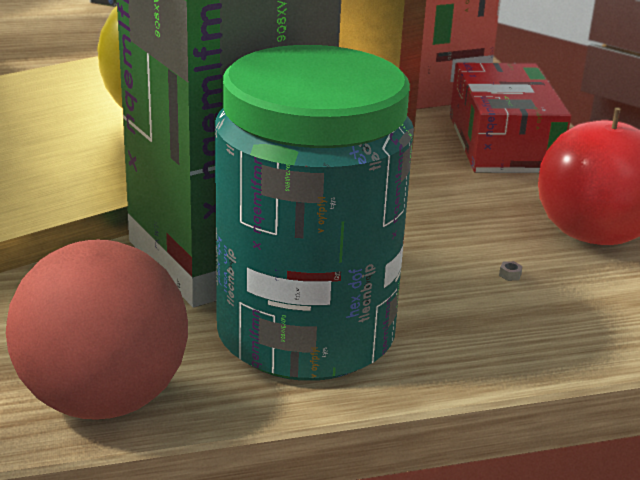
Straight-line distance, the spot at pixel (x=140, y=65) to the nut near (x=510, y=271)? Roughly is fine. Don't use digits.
Nineteen centimetres.
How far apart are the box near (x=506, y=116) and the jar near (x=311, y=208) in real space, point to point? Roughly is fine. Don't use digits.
Twenty-four centimetres.
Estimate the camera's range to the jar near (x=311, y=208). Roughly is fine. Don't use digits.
Thirty-nine centimetres.
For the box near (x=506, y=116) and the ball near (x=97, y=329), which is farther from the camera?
The box.
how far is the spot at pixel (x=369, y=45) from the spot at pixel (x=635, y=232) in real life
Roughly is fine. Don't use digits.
Nineteen centimetres.
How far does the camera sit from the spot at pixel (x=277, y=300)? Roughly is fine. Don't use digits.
Forty-two centimetres.
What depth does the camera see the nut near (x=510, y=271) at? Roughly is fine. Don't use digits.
Fifty-one centimetres.
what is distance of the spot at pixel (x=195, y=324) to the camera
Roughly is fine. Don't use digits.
Forty-seven centimetres.
